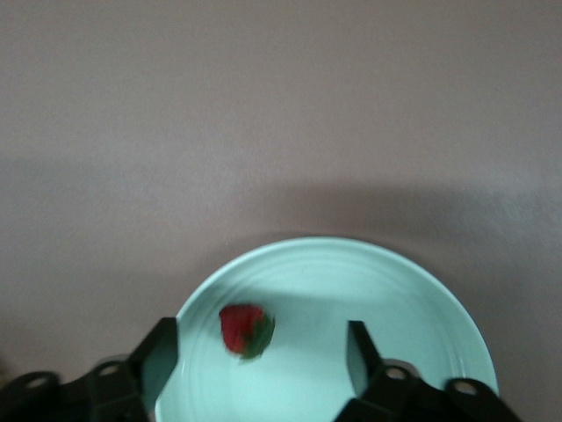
<question>Guess how far the surface at (x=241, y=119) is from the lens. Reply in plain English.</question>
<answer>The surface at (x=241, y=119) sits about 215mm away.</answer>
<question>300mm — is the plate near (x=395, y=290) closer than that to the camera?</question>
<answer>Yes</answer>
<question>Camera distance of the red strawberry near (x=246, y=331)? Reply in plain English.</question>
<answer>About 199mm from the camera.</answer>
<question>How far is the surface at (x=527, y=47) from where the picture was taken? Reply in plain English.</question>
<answer>Roughly 201mm from the viewpoint.</answer>
<question>Does the surface at (x=100, y=99) lie beyond 300mm of the camera?</question>
<answer>No</answer>
<question>Say the depth of the surface at (x=373, y=108). Reply in plain English.</question>
<answer>209mm from the camera.</answer>
